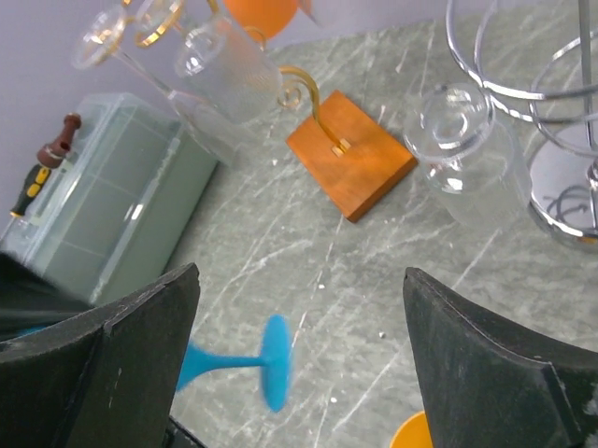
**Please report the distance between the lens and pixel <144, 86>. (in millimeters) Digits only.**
879

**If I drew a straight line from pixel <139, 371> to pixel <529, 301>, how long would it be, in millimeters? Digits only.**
397

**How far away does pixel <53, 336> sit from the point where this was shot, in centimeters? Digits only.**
8.4

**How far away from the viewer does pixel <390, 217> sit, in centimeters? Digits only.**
52.5

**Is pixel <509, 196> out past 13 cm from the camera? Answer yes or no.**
Yes

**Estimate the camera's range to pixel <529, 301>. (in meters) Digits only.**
0.391

